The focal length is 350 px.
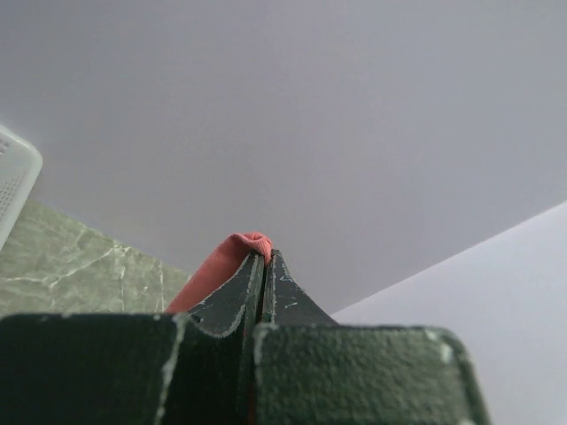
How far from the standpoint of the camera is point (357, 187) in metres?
0.742

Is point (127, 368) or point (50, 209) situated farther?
point (50, 209)

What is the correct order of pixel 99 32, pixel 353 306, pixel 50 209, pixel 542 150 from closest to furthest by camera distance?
pixel 99 32 < pixel 50 209 < pixel 542 150 < pixel 353 306

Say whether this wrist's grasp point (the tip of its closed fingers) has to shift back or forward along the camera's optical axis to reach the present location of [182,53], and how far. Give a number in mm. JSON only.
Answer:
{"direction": "forward", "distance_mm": 351}

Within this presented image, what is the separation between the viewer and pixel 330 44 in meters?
0.519

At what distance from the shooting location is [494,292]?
0.900 metres

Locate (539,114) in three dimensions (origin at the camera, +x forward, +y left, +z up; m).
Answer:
(0.672, -0.505, 0.196)

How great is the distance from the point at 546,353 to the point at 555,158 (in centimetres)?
44.0

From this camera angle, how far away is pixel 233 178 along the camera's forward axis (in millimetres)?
679

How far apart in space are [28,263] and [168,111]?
1.145 ft

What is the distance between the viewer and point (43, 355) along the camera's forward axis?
0.103ft

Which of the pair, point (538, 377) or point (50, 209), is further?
point (538, 377)

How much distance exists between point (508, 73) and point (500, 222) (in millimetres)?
442

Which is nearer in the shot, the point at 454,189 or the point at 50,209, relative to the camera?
the point at 50,209

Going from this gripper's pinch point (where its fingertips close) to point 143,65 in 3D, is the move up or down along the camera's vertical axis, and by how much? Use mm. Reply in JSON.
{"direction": "up", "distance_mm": 238}

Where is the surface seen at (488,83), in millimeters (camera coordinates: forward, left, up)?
(606, -365, 232)

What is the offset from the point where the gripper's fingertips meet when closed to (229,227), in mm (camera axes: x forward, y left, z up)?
(628, 111, -10)

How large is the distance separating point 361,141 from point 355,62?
15.5cm

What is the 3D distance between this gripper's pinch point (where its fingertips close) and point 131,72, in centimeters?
47.9

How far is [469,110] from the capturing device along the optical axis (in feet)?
2.104

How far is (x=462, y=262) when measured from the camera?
98.7 cm

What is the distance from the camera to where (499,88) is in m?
0.617

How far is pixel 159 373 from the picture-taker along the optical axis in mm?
32

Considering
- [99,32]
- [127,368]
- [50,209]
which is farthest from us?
[50,209]

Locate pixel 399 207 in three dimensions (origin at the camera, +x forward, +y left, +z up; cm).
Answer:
(80.8, -27.2, 1.7)

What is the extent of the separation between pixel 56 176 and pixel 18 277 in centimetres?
18.6

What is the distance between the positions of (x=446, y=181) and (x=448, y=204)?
0.261 feet
